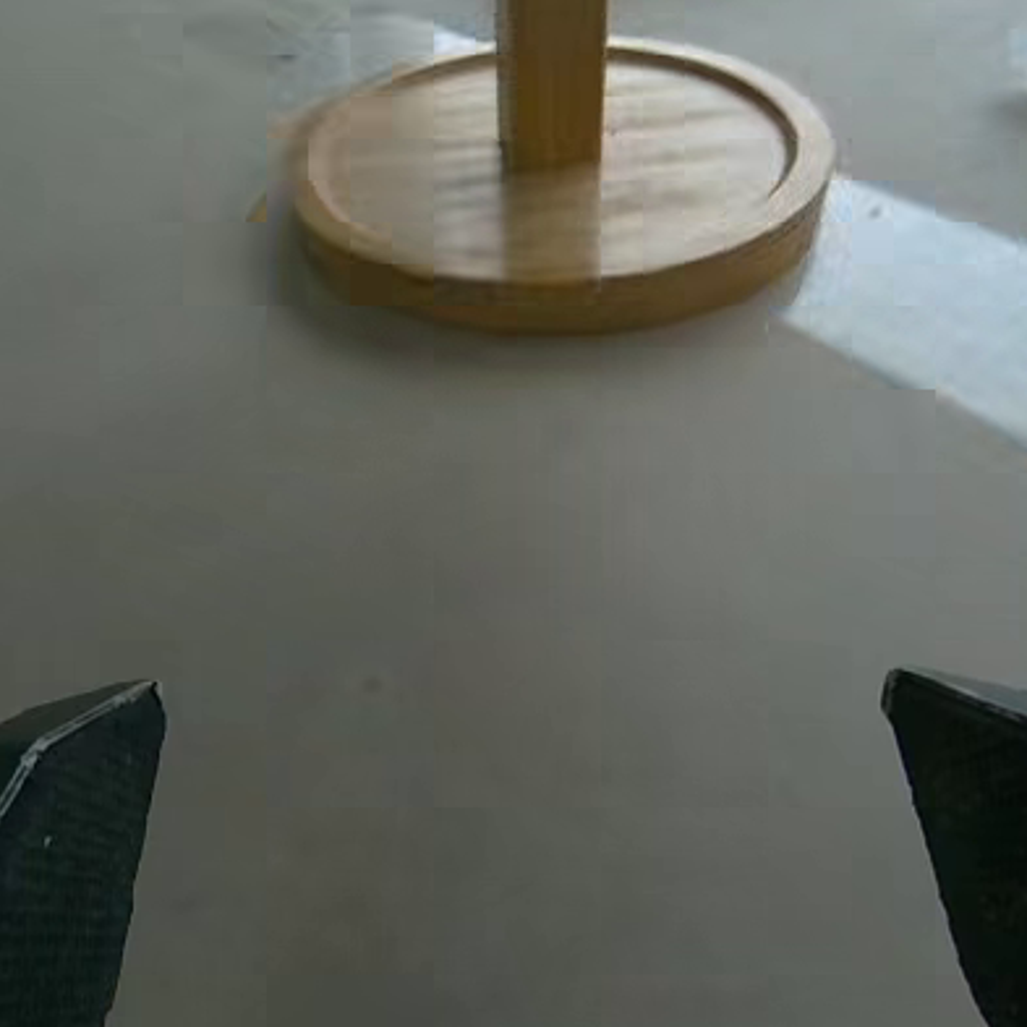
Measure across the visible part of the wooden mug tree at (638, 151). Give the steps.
Physical size ≈ 12.3 cm
Opposite edges: (293, 151), (832, 151)
Size in the image = 832 - 293 = 539 px
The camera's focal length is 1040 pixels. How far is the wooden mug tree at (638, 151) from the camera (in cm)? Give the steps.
Depth = focal length * physical size / size in the image = 1040 * 12.3 / 539 = 23.7 cm
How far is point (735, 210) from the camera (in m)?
0.216
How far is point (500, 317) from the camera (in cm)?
20.7
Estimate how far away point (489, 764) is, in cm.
13.8
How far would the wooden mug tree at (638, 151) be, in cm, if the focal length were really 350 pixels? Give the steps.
Depth = focal length * physical size / size in the image = 350 * 12.3 / 539 = 8.0 cm
